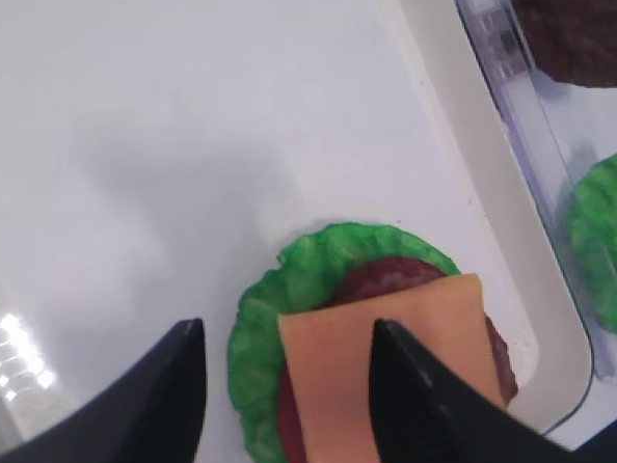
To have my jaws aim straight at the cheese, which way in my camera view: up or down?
down
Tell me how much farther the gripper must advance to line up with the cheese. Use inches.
roughly 1.4 inches
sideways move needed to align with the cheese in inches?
right 0.5 inches
